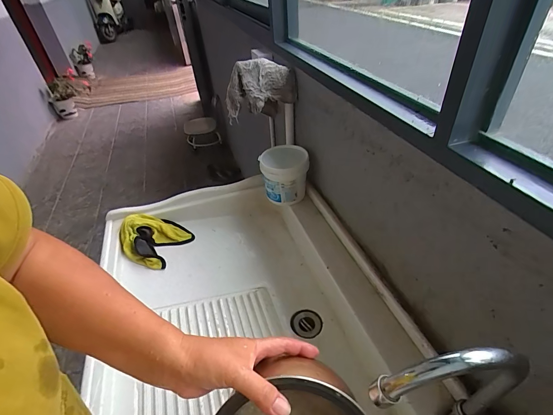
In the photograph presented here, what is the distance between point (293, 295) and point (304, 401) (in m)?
0.36

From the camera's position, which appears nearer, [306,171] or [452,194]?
[452,194]

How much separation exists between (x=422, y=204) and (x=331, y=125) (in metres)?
0.30

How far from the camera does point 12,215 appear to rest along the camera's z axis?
27.0cm

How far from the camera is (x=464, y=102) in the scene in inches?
13.81

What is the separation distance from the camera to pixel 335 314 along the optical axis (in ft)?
2.12

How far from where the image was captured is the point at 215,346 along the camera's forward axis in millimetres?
293

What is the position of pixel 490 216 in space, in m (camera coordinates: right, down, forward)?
(0.235, 0.010, 0.337)

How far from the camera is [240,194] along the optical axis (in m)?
0.91

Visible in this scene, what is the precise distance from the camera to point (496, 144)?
351 millimetres

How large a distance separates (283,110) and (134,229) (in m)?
0.50

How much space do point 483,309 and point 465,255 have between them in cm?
7.0

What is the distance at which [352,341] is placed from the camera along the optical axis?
2.004ft

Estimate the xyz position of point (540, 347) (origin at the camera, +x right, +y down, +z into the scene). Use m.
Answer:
(0.277, 0.147, 0.322)

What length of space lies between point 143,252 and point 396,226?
0.59m

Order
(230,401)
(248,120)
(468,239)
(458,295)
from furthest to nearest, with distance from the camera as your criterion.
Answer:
(248,120) > (458,295) > (468,239) > (230,401)

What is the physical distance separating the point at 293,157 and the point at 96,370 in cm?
60.6

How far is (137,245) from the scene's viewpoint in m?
0.77

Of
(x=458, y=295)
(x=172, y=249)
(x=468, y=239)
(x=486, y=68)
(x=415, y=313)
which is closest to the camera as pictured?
(x=486, y=68)

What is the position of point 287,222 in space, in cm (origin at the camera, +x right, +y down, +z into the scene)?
(2.9, 4.2, 84.1)

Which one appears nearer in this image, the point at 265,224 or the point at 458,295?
the point at 458,295

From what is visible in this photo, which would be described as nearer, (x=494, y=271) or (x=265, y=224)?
(x=494, y=271)

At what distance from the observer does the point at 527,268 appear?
0.31m
